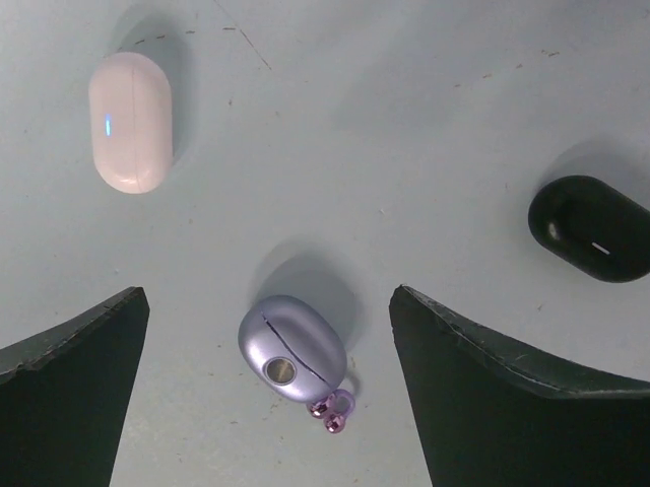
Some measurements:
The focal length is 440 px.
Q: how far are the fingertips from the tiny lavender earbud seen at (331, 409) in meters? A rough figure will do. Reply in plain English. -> The tiny lavender earbud seen at (331, 409) sits 0.14 m from the gripper's fingertips.
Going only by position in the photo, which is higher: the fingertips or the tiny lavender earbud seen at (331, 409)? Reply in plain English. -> In the photo, the fingertips appear higher than the tiny lavender earbud seen at (331, 409).
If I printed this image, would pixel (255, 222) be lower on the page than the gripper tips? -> No.
